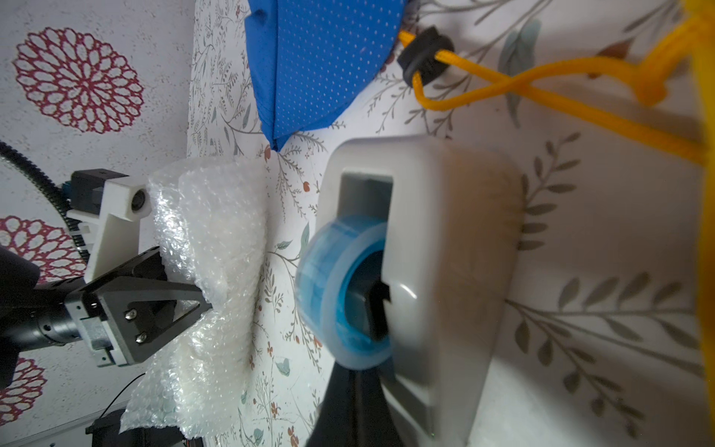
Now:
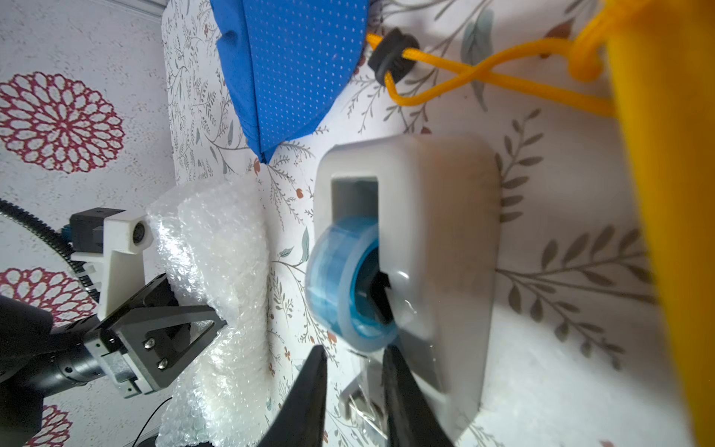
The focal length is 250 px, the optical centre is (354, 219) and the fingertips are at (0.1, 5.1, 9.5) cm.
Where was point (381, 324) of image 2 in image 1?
[371, 339]
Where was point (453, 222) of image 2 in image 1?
[469, 240]
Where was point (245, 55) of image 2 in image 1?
[272, 36]
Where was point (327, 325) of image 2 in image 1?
[313, 327]
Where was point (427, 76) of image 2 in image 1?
[458, 83]
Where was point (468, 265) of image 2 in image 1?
[476, 290]
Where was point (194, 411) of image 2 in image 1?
[165, 391]
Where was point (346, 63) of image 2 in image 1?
[374, 58]
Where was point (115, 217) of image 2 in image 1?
[117, 180]
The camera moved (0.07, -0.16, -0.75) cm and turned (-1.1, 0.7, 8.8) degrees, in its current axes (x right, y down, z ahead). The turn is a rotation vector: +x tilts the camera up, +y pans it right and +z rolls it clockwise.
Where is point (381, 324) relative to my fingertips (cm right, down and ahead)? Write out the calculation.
In image 1: (371, 339)
Lens distortion: small
Without the rotation = (371, 339) rotated by (1.1, -0.7, -8.8) degrees = (385, 329)
Disparity in y = 329 - 324 = 5 px, too small to triangulate
Depth ~ 8.5 cm
Right of the camera ~ 0.9 cm
Down from the camera ~ 3.4 cm
From the fingertips = (right, down, depth) - fingertips = (0.9, 3.4, 8.5) - (0.1, 5.1, 9.5) = (0.8, -1.7, -1.0) cm
Between the fingers? no
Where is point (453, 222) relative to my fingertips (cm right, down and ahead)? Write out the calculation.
In image 1: (469, 240)
Lens distortion: small
Without the rotation = (469, 240) rotated by (1.1, -0.7, -8.8) degrees = (467, 218)
Disparity in x = 467 - 453 = 14 px
Pixels from centre = 467 - 354 = 113 px
Depth = (focal length * move right - pixels from centre * move ahead) / disparity = (250 * 0.07 - 113 * (-0.75)) / 14 = (17.5 - (-84.75)) / 14 = 102.25 / 14 = 7.3 cm
Right of the camera = (x - centre x) * depth / focal length = (453 - 354) * 7.3 / 250 = 2.9 cm
Down from the camera = (y - centre y) * depth / focal length = (222 - 219) * 7.3 / 250 = 0.1 cm
From the fingertips = (right, down, depth) - fingertips = (2.9, 0.1, 7.3) - (0.1, 5.1, 9.5) = (2.8, -5.0, -2.2) cm
Between the fingers? no
